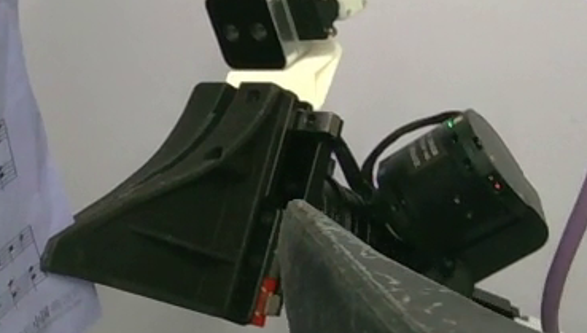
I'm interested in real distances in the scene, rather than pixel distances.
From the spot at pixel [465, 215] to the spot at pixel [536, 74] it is 34.2 centimetres.
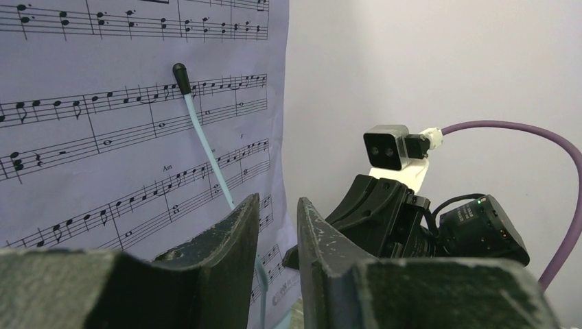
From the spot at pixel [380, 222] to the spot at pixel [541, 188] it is 44.9 centimetres.
